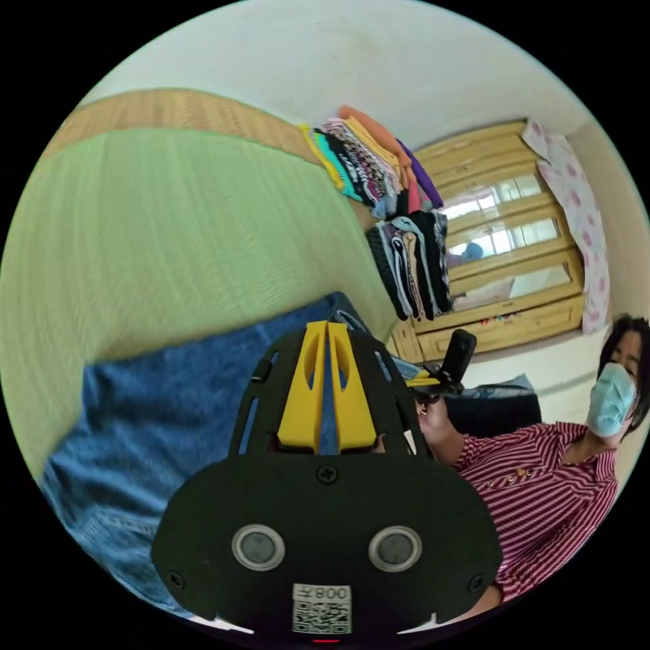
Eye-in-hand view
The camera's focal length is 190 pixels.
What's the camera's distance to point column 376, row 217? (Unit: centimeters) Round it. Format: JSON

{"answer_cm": 88}

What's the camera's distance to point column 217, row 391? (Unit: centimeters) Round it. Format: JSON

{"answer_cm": 20}

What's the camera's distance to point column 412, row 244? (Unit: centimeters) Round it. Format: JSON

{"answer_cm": 60}

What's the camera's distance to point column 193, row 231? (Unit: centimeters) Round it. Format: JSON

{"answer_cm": 21}

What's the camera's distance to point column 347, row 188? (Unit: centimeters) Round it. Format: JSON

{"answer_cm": 61}

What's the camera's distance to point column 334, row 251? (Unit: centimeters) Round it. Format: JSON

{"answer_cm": 50}

